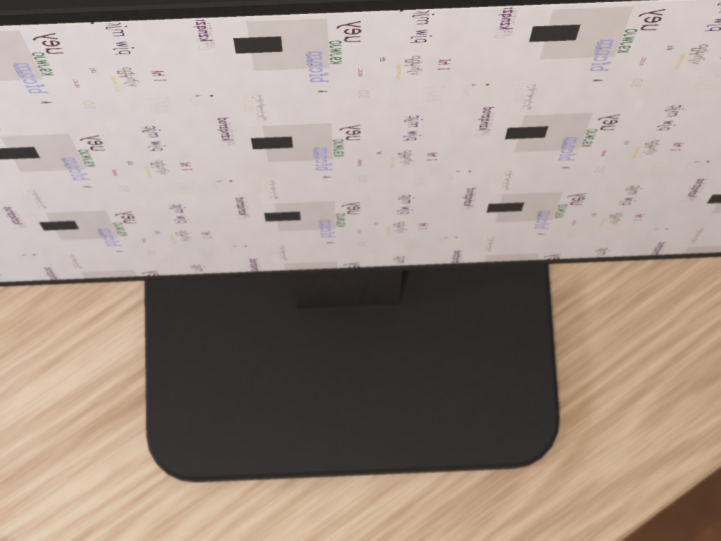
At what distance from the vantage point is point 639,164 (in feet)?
2.248

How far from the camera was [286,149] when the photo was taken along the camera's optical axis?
0.649 m

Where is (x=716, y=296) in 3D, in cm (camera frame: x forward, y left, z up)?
(94.6, -19.5, -1.4)

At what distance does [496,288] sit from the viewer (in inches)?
36.89

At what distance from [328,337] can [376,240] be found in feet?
0.540

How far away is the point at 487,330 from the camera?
93.1 cm

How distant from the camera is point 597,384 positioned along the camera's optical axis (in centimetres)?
93.4

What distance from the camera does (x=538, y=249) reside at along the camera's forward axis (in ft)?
2.625

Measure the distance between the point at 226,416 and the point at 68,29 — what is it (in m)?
0.416

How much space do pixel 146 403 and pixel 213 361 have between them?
4.2 cm

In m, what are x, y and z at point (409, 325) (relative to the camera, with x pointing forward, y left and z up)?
(0.932, -0.026, -0.030)

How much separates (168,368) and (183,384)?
0.038 ft

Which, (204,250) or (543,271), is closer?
(204,250)

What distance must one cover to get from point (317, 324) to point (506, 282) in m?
0.105

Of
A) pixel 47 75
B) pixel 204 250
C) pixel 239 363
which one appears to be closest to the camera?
pixel 47 75

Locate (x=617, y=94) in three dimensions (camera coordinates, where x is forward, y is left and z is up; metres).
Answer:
(0.607, -0.090, 0.062)

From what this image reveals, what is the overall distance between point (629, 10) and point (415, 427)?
1.372 ft

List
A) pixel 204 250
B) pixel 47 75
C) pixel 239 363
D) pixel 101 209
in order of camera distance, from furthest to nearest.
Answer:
pixel 239 363, pixel 204 250, pixel 101 209, pixel 47 75

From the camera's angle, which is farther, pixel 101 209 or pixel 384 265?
pixel 384 265

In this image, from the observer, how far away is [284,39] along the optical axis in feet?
1.795

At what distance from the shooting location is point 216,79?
577 millimetres

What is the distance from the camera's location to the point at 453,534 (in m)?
0.913

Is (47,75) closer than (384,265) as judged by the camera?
Yes
